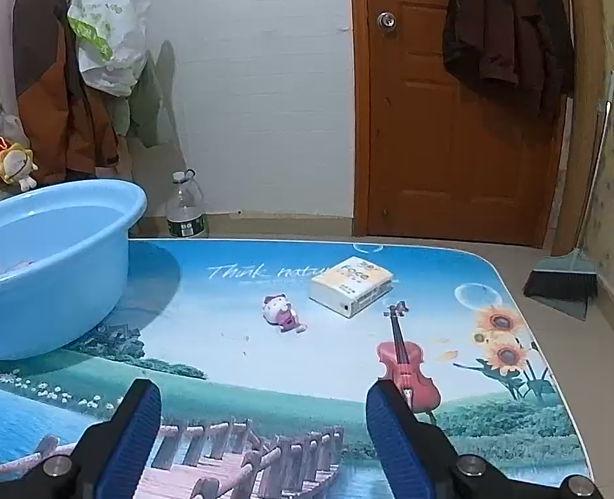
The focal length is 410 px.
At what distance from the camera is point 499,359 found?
0.928ft

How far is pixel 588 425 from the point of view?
2.608ft

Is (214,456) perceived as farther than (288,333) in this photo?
No

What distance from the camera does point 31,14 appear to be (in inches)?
30.35

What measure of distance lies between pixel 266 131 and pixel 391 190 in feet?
1.839

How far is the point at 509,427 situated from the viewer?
222 millimetres

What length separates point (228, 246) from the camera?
1.516 ft

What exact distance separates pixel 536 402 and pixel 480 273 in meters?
0.185

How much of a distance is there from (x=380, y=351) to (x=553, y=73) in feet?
4.589

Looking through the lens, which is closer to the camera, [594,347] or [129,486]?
[129,486]

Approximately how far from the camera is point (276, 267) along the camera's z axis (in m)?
0.414

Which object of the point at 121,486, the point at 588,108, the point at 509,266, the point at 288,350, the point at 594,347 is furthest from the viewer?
the point at 509,266

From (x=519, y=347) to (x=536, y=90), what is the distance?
4.229ft

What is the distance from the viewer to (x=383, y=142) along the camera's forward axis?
1537mm

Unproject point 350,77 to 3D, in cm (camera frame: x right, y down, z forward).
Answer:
(17.6, -65.8, 144.3)

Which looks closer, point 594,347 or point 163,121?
point 594,347

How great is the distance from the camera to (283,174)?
165.5 cm

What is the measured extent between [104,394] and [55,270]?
9.4 cm

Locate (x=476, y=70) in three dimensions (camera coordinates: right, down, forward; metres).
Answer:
(0.635, -0.663, 1.287)

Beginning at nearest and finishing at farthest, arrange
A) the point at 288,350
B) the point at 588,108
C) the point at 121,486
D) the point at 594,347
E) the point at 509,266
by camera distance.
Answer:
the point at 121,486 → the point at 288,350 → the point at 594,347 → the point at 588,108 → the point at 509,266

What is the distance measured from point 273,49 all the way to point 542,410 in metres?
1.500

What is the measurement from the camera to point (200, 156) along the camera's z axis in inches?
64.68

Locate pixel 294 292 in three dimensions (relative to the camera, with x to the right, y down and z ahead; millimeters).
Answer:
(-11, 40, 372)
